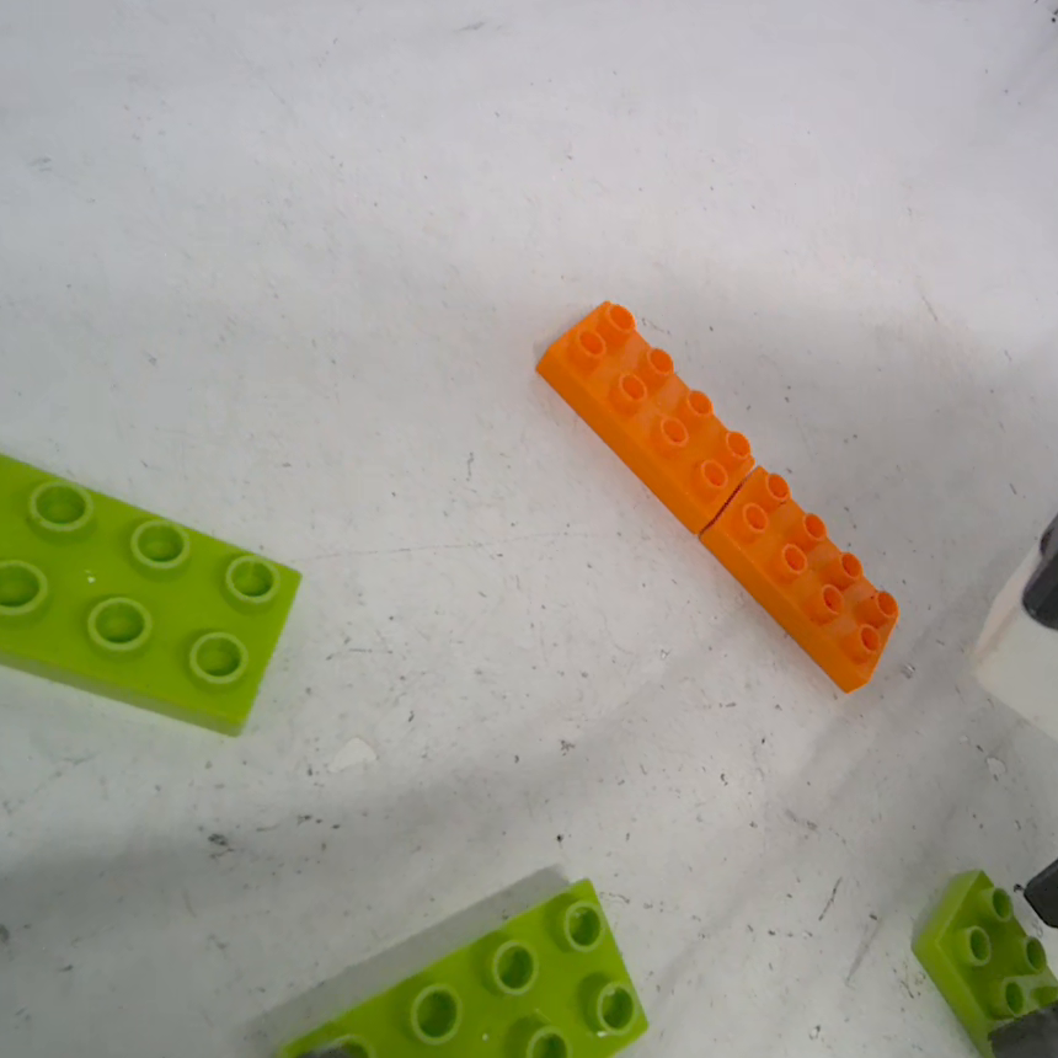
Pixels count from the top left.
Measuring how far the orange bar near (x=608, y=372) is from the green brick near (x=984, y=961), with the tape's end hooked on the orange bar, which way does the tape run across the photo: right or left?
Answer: right
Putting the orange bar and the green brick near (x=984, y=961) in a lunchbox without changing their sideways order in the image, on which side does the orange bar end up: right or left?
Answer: left
